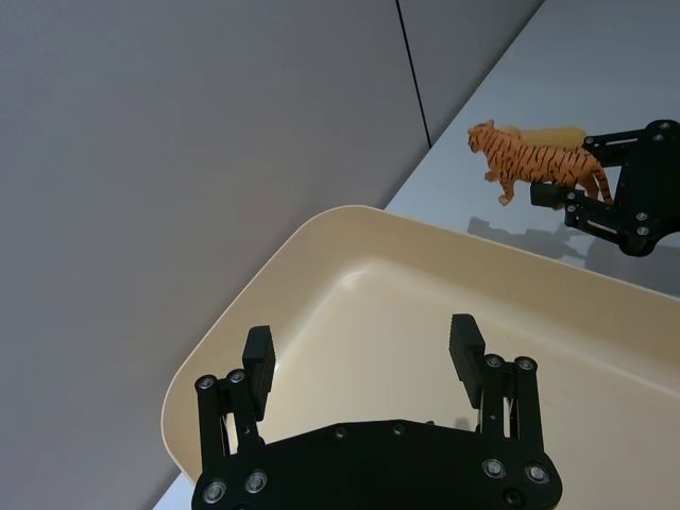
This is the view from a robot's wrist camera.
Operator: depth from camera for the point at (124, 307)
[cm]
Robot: I'd estimate 27.1 centimetres.
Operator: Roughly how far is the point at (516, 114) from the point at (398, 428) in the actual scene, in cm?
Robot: 51.3 centimetres
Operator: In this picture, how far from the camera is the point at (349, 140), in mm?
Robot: It's roughly 407 millimetres from the lens.
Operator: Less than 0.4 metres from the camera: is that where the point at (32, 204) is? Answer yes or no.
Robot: yes
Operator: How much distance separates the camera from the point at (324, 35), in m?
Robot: That's 0.333 metres.
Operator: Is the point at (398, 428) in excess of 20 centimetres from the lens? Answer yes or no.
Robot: no
